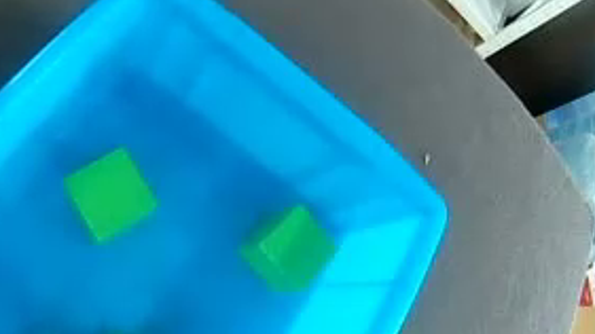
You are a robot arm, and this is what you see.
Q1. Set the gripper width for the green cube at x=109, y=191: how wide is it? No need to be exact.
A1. 0.03 meters

